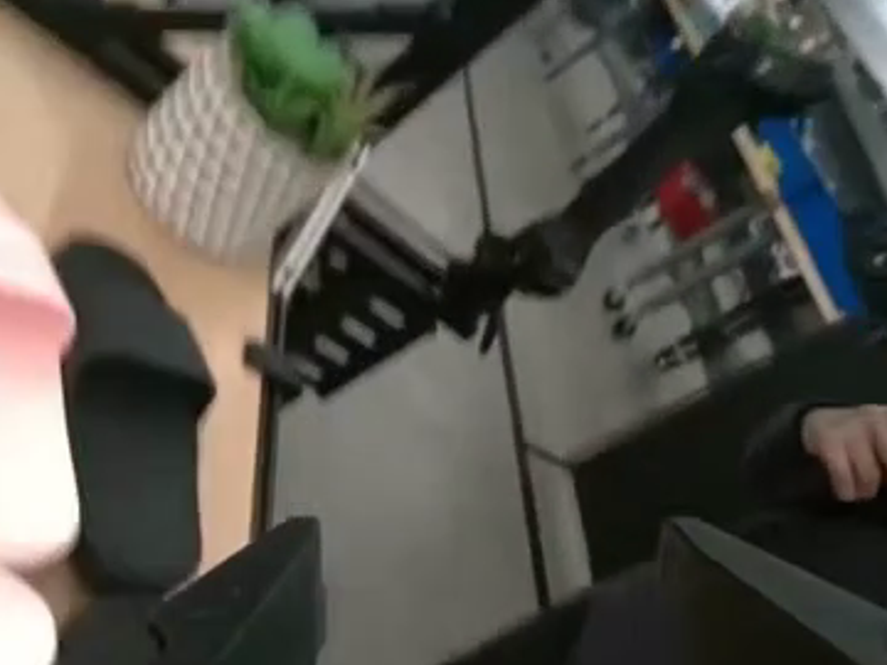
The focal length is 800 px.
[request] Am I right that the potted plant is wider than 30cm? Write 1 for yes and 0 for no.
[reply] 0
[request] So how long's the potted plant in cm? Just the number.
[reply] 18.0
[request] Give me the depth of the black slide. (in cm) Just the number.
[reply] 48.4
